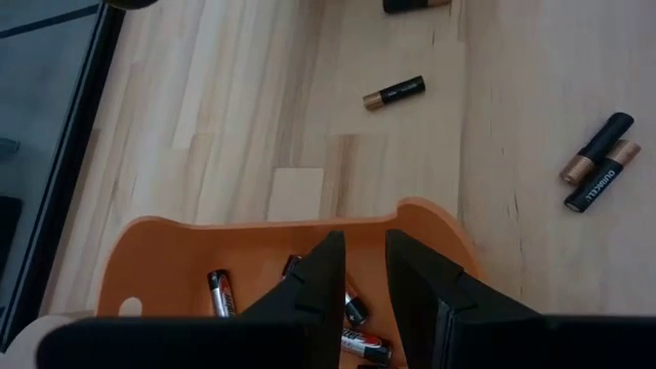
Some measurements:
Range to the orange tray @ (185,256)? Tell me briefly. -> About 22.6 cm from the camera.
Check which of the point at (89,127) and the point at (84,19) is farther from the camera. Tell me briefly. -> It would be the point at (84,19).
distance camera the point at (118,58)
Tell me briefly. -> The camera is 38.2 cm from the point at (118,58).
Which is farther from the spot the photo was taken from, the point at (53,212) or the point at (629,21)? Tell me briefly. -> The point at (53,212) sits farther back.
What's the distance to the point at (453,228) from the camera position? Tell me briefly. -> Close to 12.3 cm.
